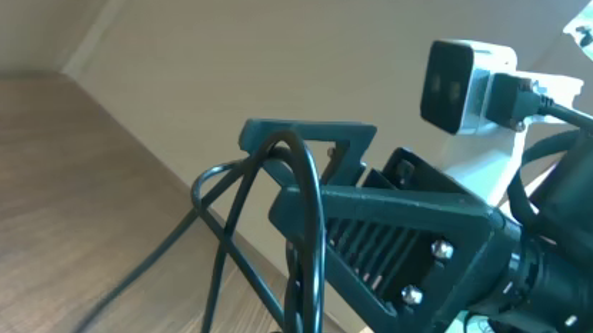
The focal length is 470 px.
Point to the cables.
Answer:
(303, 242)

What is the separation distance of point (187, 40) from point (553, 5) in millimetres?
627

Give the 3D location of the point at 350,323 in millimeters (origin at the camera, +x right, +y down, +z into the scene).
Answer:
(111, 321, 928)

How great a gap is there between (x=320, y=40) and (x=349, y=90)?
10.1 centimetres

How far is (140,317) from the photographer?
0.599 m

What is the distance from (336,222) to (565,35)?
2.406ft

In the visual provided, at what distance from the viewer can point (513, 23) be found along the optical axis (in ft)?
2.467

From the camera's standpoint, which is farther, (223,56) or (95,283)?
(223,56)

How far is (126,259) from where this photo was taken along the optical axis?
2.170 feet

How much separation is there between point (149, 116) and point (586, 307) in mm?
833

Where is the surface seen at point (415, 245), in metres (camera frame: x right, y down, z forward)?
(0.047, 0.031, 0.180)

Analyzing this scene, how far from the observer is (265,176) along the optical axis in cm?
90.4

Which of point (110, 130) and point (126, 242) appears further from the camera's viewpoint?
point (110, 130)

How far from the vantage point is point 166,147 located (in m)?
0.934

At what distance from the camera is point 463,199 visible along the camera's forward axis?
0.180m

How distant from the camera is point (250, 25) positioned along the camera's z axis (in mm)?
849

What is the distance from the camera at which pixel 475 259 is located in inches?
6.82

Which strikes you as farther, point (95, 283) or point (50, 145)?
point (50, 145)
